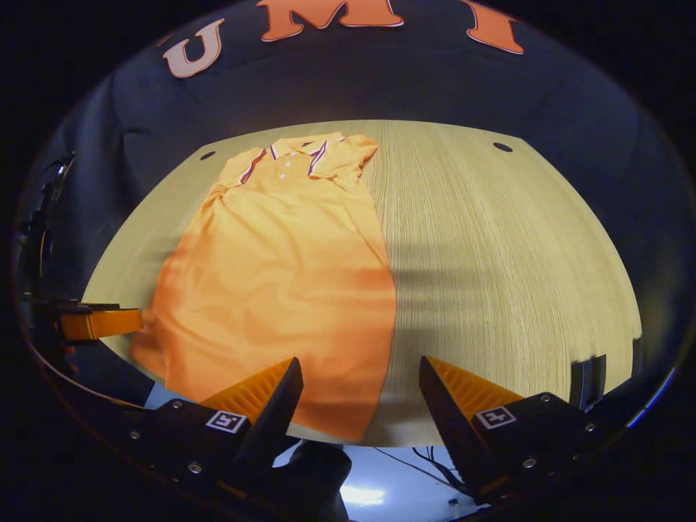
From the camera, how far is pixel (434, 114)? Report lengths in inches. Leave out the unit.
19.6

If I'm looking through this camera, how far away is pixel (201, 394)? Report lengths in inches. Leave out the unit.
6.0

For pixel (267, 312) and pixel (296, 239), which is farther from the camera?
pixel (296, 239)

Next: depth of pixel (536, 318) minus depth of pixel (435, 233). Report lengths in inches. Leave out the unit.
-3.2

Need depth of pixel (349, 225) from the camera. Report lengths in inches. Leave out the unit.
10.4

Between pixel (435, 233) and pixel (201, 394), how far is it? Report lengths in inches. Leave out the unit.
12.4

